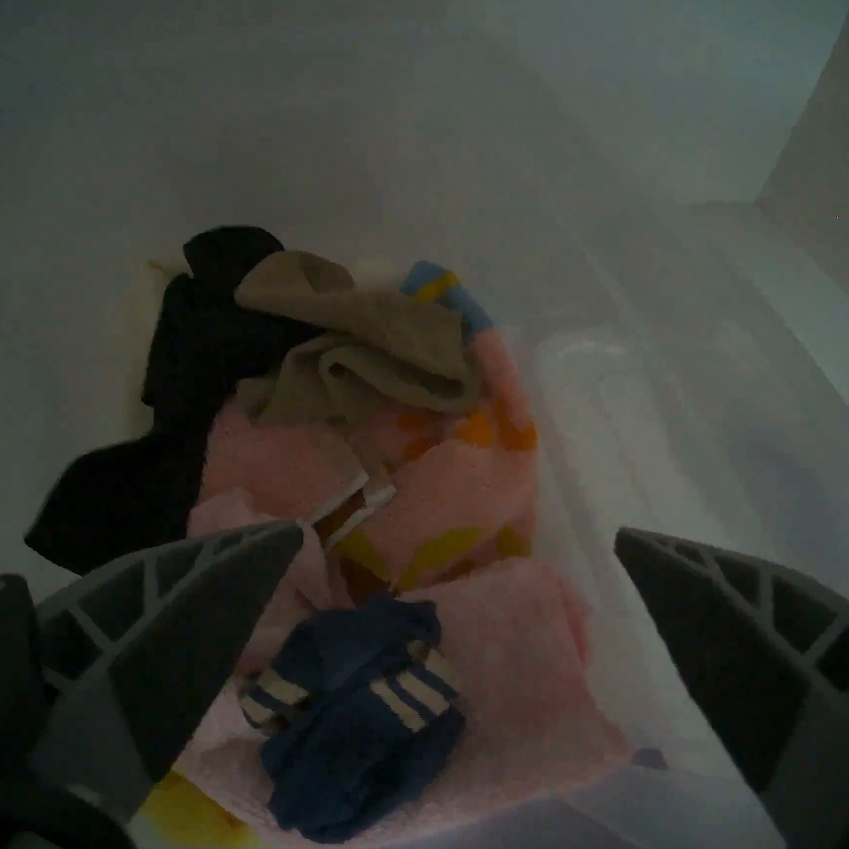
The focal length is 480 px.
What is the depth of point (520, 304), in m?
0.454
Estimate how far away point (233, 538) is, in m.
0.089
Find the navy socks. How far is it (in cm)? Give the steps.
Pixel: (362, 716)
Opposite edges: (325, 611), (382, 817)
Size in the image = √((382 − 325)² + (817 − 611)²) = 214 px
Real size ≈ 7.7 cm
Distance from the camera = focal length × real size ÷ size in the image = 480 × 7.7 ÷ 214 = 17.3 cm
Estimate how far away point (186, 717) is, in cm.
6.9
